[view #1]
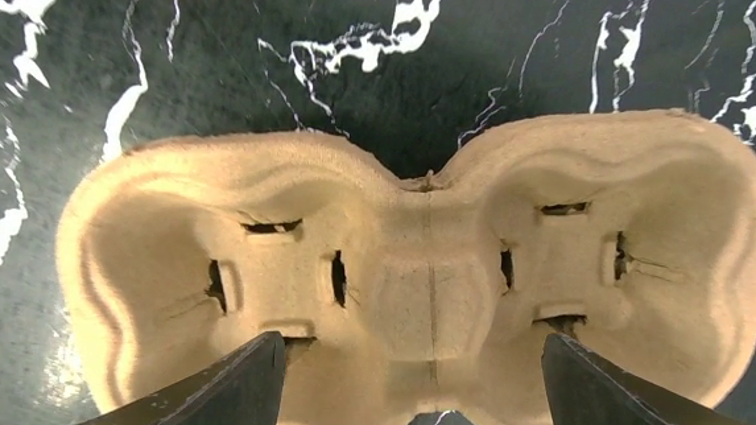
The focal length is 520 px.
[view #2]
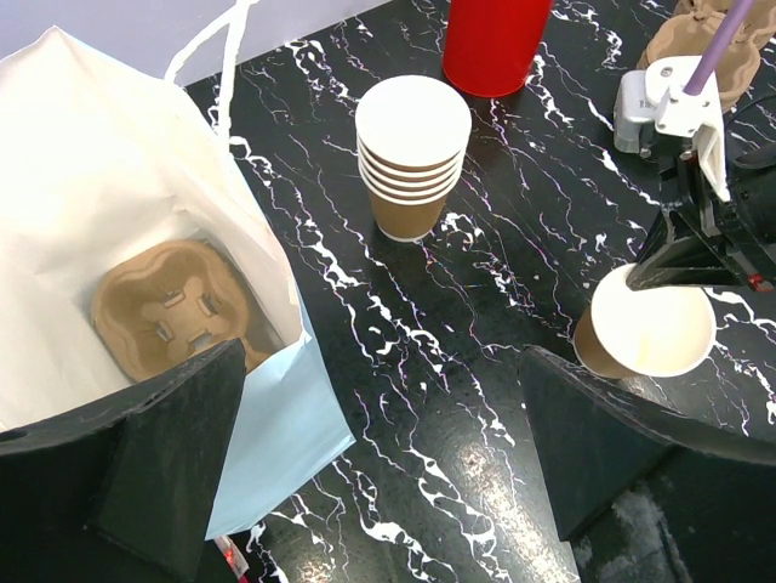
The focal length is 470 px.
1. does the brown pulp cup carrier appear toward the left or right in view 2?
left
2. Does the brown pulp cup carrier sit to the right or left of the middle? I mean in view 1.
right
